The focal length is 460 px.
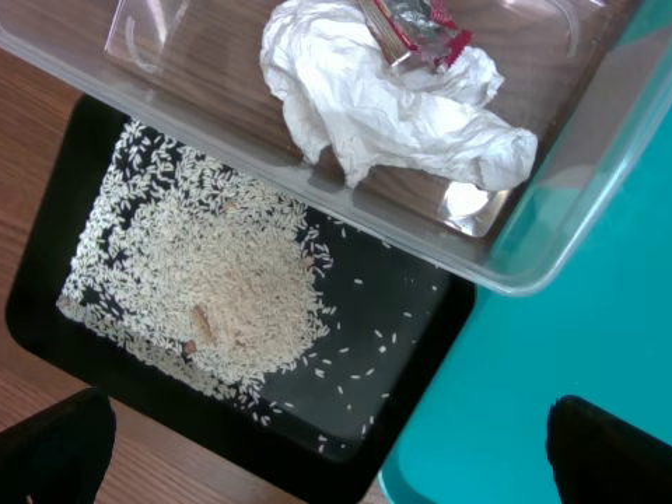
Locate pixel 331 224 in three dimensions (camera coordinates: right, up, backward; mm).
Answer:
(-3, 18, -306)

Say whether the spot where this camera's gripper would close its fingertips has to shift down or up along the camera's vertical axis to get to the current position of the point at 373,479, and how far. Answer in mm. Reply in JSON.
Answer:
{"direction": "down", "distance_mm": 115}

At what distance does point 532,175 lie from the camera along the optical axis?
0.933 feet

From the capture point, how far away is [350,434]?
0.327 metres

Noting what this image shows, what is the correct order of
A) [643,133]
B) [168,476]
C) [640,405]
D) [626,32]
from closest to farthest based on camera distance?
[643,133] < [626,32] < [640,405] < [168,476]

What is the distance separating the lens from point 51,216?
0.301m

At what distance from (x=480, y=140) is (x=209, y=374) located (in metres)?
0.244

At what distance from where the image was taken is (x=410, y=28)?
9.19 inches

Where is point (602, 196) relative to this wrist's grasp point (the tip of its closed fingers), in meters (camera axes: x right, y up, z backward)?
(0.113, 0.057, -0.095)

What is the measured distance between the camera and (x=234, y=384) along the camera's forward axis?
13.02 inches

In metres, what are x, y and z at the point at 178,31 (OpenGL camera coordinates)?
(-0.106, 0.148, -0.304)

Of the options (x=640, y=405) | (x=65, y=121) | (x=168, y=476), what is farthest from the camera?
(x=168, y=476)

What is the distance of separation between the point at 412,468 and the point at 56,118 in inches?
14.05

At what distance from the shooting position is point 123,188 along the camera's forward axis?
0.320 m

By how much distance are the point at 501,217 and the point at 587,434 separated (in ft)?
0.734

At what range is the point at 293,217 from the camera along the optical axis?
0.307 m

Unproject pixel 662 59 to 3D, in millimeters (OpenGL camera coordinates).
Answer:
(133, 79, -184)

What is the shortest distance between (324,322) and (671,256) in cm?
22.4

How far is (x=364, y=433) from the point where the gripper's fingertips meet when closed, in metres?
0.249

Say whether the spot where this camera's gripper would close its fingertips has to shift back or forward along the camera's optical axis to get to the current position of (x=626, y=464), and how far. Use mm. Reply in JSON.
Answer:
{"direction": "back", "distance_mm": 24}

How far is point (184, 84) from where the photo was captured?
30.8 centimetres

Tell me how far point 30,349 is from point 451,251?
0.287 m

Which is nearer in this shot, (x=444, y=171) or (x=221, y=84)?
(x=444, y=171)

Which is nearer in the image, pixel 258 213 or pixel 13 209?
pixel 258 213

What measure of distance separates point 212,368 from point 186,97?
0.632 feet

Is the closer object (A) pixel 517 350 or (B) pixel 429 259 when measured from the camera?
(B) pixel 429 259

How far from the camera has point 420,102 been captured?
0.811 ft
